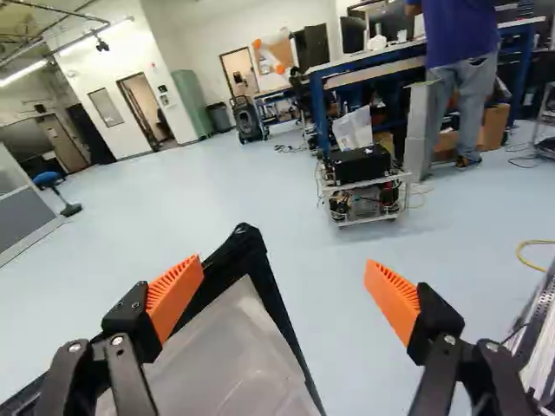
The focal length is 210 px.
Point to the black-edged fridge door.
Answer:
[252,248]

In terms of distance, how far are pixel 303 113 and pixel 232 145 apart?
2106 mm

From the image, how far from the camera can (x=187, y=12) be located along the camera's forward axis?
5008mm

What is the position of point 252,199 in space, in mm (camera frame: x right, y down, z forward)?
(-361, -186, 2224)

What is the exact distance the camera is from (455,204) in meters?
1.441

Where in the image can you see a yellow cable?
[520, 257]

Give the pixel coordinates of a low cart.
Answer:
[368, 221]

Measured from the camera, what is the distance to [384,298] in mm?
148

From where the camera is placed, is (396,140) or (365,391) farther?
(396,140)

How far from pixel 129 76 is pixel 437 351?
24.968 ft

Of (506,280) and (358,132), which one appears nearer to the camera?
(506,280)

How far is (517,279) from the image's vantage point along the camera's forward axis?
0.912 meters

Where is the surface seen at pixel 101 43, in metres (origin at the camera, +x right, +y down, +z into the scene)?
(-4.479, -4.194, 4.767)

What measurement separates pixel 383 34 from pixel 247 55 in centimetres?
453.6

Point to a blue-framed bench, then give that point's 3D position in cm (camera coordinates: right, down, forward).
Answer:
(318, 107), at (32.5, -110.5, 208.6)

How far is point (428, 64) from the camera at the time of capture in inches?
60.49

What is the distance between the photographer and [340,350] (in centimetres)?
84.3

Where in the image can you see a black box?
[360,165]

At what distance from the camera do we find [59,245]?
7.812ft

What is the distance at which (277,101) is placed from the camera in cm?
456.9

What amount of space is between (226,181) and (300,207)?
1464mm

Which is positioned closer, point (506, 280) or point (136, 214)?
point (506, 280)
